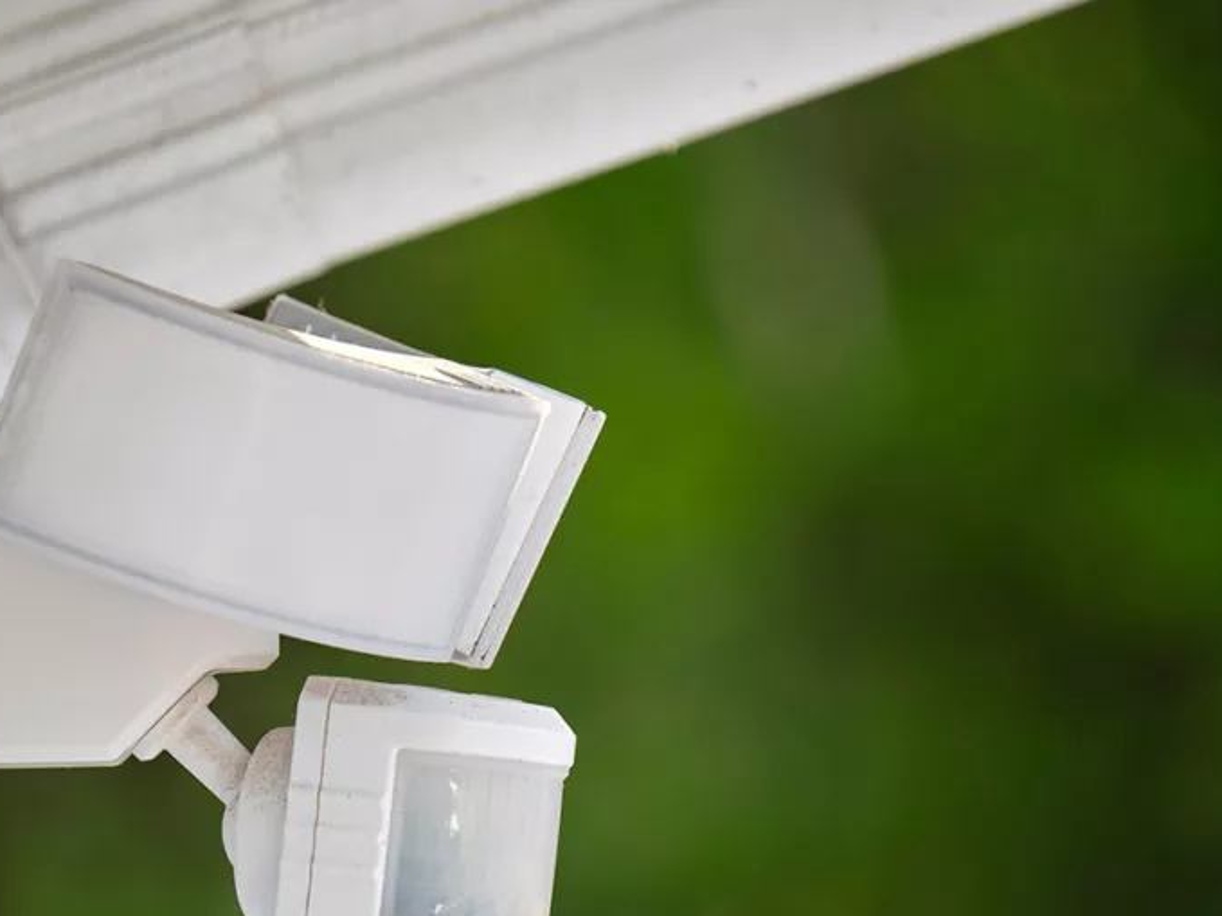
1. What's the straight distance from the light housing at x=278, y=466 over to the security light fixture at x=171, y=596? Round it.
4 centimetres.
2. Not the pixel distance, the real one: how far is the spot at x=44, y=510 from the spot at x=576, y=116? Round it.
27 centimetres.
3. Quick one: depth of the light housing at x=278, y=466? Round it.
48 centimetres.
4. How much farther than the security light fixture at x=171, y=596 is the spot at x=368, y=71 from the camera? Round it.
17 centimetres.
5. Which of the spot at x=576, y=116 or the spot at x=44, y=510 is the shorter distance from the camera?
The spot at x=44, y=510.
6. What's the distance from my viewpoint to the spot at x=173, y=164? Round it.
67 centimetres.
